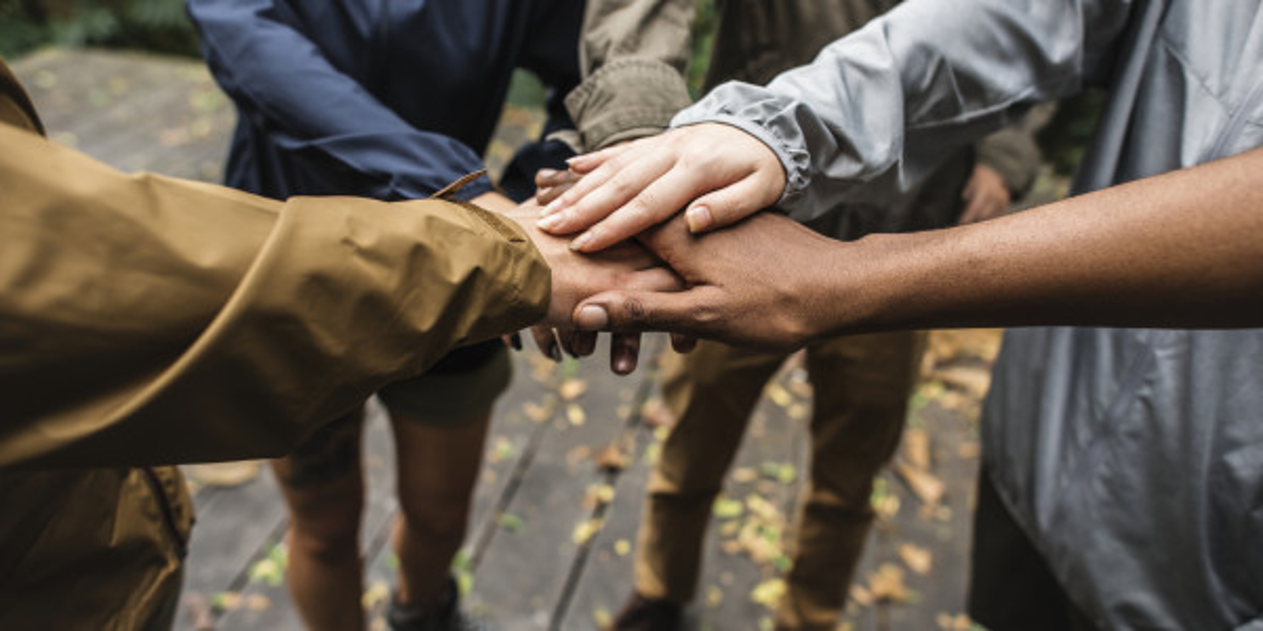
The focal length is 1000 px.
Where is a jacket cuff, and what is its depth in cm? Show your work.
Position in the image: (626, 102)
Edge pixels: (575, 120), (683, 80)
Size in the image = √((683 - 575)² + (120 - 80)²) = 115 px
Real size ≈ 11.0 cm
Depth = focal length · real size / size in the image = 1000 · 11.0 / 115 = 95.7 cm
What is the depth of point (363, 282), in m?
0.659
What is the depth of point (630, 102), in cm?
94.6
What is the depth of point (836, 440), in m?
1.192
